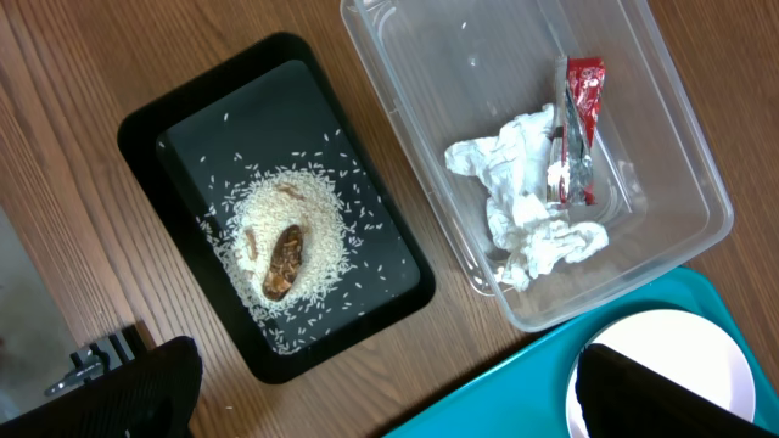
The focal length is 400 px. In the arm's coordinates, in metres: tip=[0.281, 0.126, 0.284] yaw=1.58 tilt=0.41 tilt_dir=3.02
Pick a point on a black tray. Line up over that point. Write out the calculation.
Black tray: pixel (265, 89)
Going straight down, the gripper lands at: (372, 240)
Offset right in the picture ≈ -0.101 m
Offset up in the picture ≈ 0.141 m
Picture right, in the arm's axes = (cos(yaw), sin(yaw)) = (cos(1.58), sin(1.58)) = (-0.009, 1.000)
Picture up, in the arm's axes = (-sin(yaw), cos(yaw)) = (-1.000, -0.009)
Move = offset right × picture right + offset up × picture up = -0.101 × (-0.009, 1.000) + 0.141 × (-1.000, -0.009) = (-0.140, -0.102) m
Target = tip + move = (0.281, 0.126) + (-0.140, -0.102) = (0.141, 0.024) m
Length of the move = √((-0.140)² + (-0.102)²) = 0.173 m
Already lined up (within 0.02 m)? 0.173 ≥ 0.02, so no
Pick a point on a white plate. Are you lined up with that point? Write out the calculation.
White plate: pixel (670, 340)
Going straight down, the gripper lands at: (372, 240)
Offset right in the picture ≈ 0.300 m
Offset up in the picture ≈ -0.101 m
Picture right, in the arm's axes = (cos(yaw), sin(yaw)) = (cos(1.58), sin(1.58)) = (-0.009, 1.000)
Picture up, in the arm's axes = (-sin(yaw), cos(yaw)) = (-1.000, -0.009)
Move = offset right × picture right + offset up × picture up = 0.300 × (-0.009, 1.000) + (-0.101) × (-1.000, -0.009) = (0.098, 0.301) m
Target = tip + move = (0.281, 0.126) + (0.098, 0.301) = (0.379, 0.427) m
Length of the move = √(0.098² + 0.301²) = 0.317 m
Lined up (within 0.02 m)? 0.317 ≥ 0.02, so no
